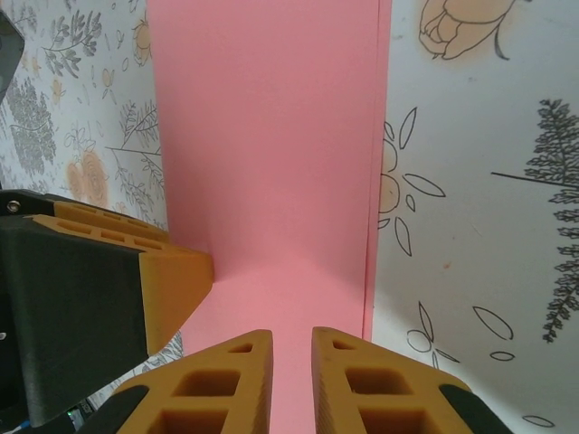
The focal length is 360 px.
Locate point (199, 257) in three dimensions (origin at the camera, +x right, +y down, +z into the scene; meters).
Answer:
(-0.035, 0.016, 0.139)

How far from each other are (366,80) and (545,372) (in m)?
0.079

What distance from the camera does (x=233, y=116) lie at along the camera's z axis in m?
0.127

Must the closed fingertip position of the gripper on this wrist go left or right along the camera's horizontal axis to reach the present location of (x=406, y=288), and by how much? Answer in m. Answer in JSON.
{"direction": "right", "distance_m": 0.031}

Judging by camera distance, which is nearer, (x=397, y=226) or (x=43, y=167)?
(x=397, y=226)

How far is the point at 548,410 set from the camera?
78mm

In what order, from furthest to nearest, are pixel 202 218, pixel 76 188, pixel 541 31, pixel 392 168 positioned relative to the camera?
pixel 76 188, pixel 202 218, pixel 392 168, pixel 541 31

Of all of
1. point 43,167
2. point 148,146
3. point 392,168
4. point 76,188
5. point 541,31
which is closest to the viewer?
point 541,31

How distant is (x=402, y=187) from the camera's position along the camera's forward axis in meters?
0.091

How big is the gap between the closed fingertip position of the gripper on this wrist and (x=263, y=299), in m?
0.045

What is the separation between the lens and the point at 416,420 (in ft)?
0.197

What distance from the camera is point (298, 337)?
0.129 meters

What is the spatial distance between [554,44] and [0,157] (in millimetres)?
577

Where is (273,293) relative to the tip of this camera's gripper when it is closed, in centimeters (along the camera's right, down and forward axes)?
(-0.7, -0.5, 3.9)

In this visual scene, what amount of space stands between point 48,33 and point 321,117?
244mm

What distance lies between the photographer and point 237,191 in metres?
0.134

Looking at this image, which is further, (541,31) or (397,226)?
(397,226)

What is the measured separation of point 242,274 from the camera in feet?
0.470

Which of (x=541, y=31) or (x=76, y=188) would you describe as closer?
(x=541, y=31)

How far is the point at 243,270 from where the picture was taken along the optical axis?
142 millimetres

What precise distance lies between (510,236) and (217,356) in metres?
0.068

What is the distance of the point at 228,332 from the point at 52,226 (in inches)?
3.28

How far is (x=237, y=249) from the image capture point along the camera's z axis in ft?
0.465

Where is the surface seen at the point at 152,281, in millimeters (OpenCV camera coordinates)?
(-44, 21, 114)

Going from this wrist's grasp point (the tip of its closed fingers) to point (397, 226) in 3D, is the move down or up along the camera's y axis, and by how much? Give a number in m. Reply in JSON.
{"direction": "up", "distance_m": 0.031}

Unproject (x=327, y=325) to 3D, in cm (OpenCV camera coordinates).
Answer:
(1.2, 3.6, 11.8)

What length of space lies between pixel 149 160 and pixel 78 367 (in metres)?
0.105
